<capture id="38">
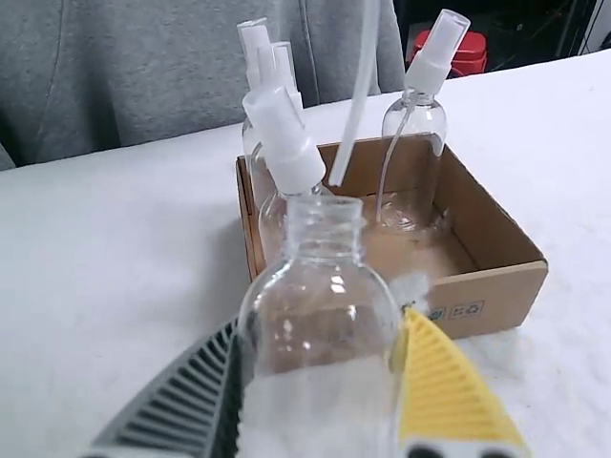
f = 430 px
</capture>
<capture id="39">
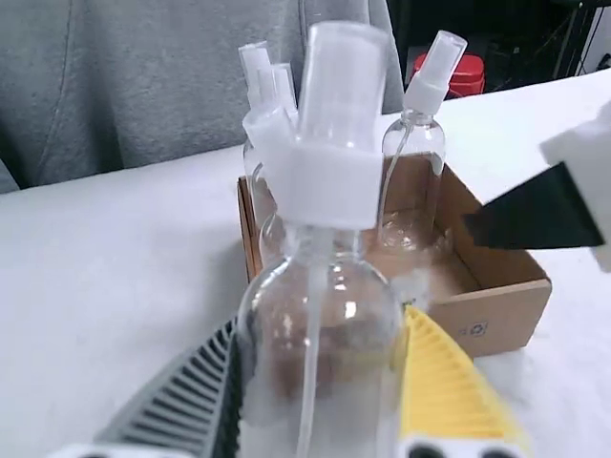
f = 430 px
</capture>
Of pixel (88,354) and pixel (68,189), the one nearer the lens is pixel (88,354).
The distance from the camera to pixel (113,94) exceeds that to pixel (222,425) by 35 cm.
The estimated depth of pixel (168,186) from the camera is 42 cm.
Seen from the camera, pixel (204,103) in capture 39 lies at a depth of 45 cm.
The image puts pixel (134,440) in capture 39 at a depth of 7 cm.
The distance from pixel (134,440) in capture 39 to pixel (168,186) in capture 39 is 37 cm.
